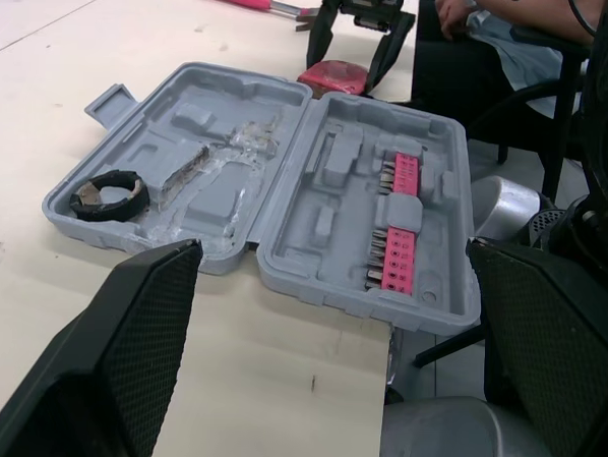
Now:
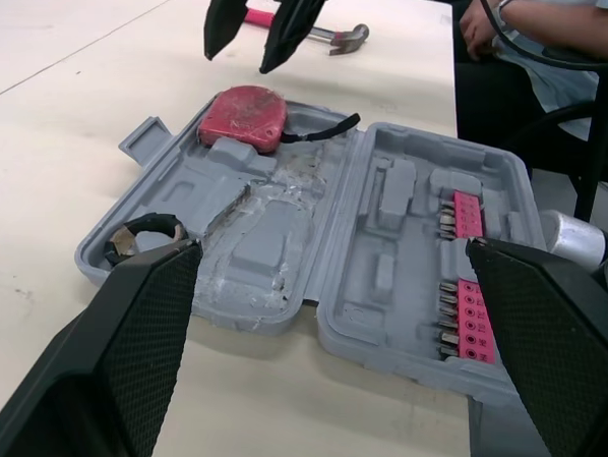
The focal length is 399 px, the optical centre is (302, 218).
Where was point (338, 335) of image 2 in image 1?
[275, 270]
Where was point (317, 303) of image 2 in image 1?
[258, 245]
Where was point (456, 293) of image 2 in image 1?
[385, 239]
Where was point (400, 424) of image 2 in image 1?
[328, 346]
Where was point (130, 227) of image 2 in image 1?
[95, 182]
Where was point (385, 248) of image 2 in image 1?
[330, 203]
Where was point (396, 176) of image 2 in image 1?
[343, 140]
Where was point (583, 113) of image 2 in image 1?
[549, 91]
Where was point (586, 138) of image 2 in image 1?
[552, 116]
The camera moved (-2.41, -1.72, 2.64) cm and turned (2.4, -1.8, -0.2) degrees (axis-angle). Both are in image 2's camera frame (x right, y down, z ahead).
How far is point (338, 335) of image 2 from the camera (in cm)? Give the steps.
Same point in image 1: (275, 270)
Lens distortion: small
Corrected for the turn = (275, 270) rotated by (-2.4, 1.8, 0.2) degrees = (287, 287)
Disparity in x = 287 - 338 = -51 px
Pixels from centre = 287 - 302 = -15 px
Depth = (focal length · move right - pixels from centre · move ahead) / disparity = (399 · (-2.41) - (-15) · 2.64) / (-51) = (-961.59 - (-39.6)) / (-51) = -921.99 / (-51) = 18.1 cm
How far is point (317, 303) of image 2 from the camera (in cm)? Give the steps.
Same point in image 1: (258, 245)
Lens distortion: small
Corrected for the turn = (258, 245) rotated by (-2.4, 1.8, 0.2) degrees = (270, 262)
Disparity in x = 270 - 317 = -47 px
Pixels from centre = 270 - 302 = -32 px
Depth = (focal length · move right - pixels from centre · move ahead) / disparity = (399 · (-2.41) - (-32) · 2.64) / (-47) = (-961.59 - (-84.48)) / (-47) = -877.11 / (-47) = 18.7 cm
